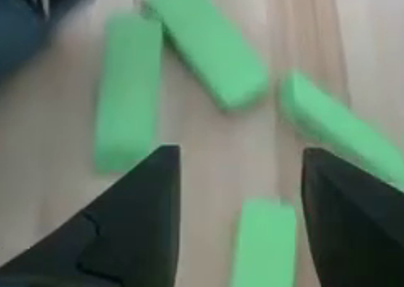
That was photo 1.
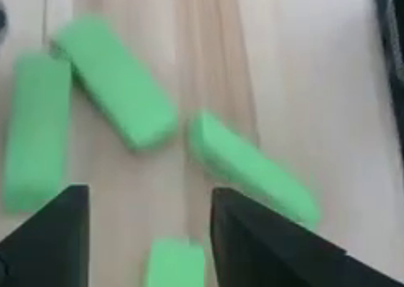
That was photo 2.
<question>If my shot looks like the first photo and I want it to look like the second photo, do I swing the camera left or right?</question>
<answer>right</answer>
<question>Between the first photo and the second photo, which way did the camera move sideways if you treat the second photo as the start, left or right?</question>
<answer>left</answer>
